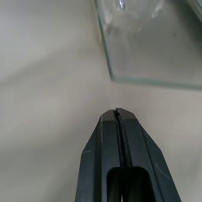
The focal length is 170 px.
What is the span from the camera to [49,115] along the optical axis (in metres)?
0.109

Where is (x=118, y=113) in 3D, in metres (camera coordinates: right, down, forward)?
(0.009, 0.007, 0.084)

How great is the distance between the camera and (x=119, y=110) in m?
0.090

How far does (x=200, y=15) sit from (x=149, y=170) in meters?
0.184

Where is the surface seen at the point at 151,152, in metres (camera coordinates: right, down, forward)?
(0.020, 0.020, 0.063)

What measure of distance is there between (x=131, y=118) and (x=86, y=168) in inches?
1.19

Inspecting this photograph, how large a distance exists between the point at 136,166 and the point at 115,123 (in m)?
0.022

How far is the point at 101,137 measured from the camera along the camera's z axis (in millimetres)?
66

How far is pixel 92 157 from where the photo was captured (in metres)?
0.061

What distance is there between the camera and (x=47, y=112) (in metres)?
0.110

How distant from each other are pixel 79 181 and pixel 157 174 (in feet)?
0.087

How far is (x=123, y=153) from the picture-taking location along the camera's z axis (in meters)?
0.063

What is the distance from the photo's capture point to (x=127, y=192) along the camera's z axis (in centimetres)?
6.3

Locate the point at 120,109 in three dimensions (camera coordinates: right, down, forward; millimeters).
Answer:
(11, 5, 92)

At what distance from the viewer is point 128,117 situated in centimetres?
7.7

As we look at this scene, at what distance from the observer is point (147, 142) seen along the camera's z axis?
0.066 meters

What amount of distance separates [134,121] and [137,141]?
1.1 centimetres
